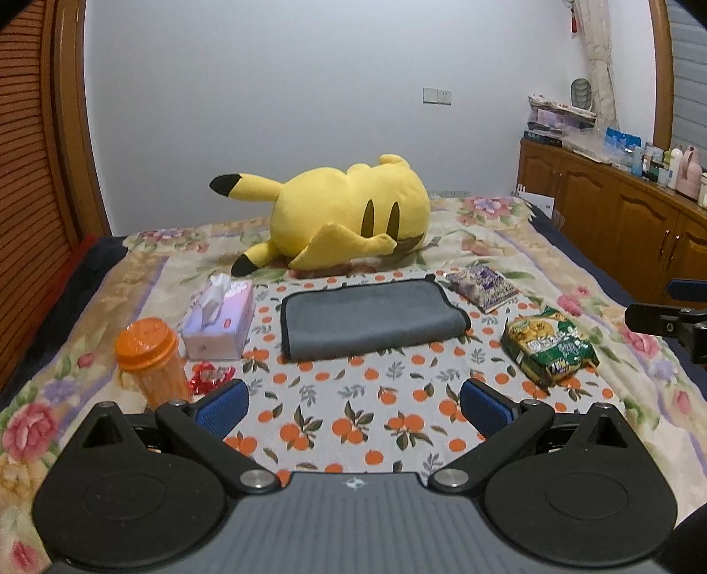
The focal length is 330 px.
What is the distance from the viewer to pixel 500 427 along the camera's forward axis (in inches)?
3.96

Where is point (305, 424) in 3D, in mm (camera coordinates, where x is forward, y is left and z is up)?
(394, 65, -150)

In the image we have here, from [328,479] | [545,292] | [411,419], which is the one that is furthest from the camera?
[545,292]

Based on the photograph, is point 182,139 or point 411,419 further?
point 182,139

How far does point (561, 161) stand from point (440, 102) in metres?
0.761

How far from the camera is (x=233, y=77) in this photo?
131.0 centimetres

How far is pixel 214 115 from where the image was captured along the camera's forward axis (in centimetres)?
140.5

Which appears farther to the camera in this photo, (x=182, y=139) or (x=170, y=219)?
(x=170, y=219)

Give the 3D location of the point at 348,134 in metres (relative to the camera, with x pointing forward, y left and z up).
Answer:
(1.610, 0.045, 0.930)

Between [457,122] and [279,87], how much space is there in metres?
1.019

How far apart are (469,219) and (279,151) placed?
3.636 ft

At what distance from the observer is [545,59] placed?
140.4 centimetres

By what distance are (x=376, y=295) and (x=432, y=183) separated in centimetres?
146.7

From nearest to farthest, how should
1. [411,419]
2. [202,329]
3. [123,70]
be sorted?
1. [411,419]
2. [202,329]
3. [123,70]

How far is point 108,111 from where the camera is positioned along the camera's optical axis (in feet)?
3.944

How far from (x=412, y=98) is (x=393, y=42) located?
0.355 metres

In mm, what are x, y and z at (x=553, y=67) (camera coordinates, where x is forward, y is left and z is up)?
(1435, -1292, 1567)

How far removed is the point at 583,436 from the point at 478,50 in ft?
6.950

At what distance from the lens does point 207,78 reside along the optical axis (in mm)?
1277

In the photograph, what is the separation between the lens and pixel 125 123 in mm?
1279

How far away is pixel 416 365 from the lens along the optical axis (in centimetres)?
48.2

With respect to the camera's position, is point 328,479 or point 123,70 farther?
point 123,70

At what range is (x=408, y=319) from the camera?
0.551 m
